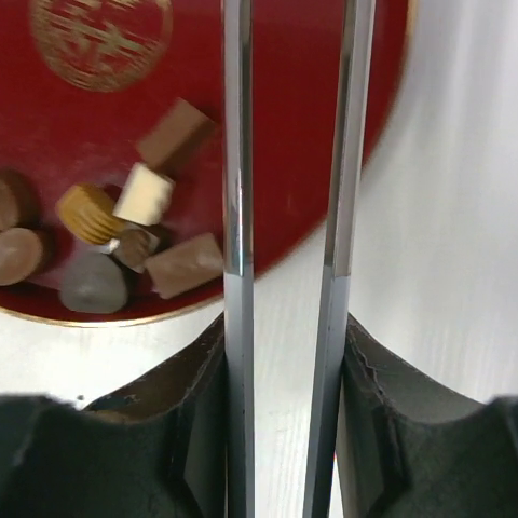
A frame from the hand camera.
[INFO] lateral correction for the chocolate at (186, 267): 4.8 cm to the left
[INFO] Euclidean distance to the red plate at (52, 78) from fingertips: 18.1 cm
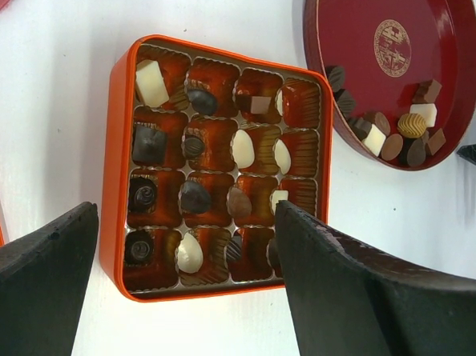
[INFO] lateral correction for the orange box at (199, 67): 1.1 cm to the right
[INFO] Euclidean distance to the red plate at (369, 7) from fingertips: 38.9 cm
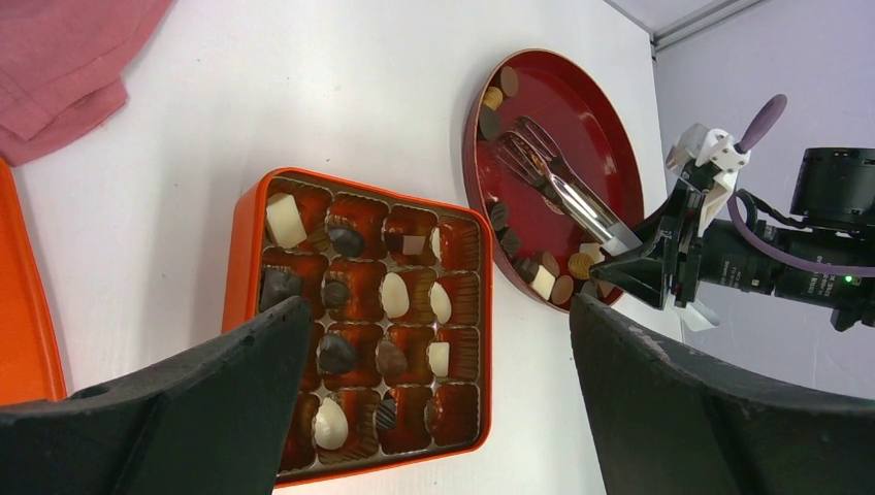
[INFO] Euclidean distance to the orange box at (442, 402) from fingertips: 21.0 cm
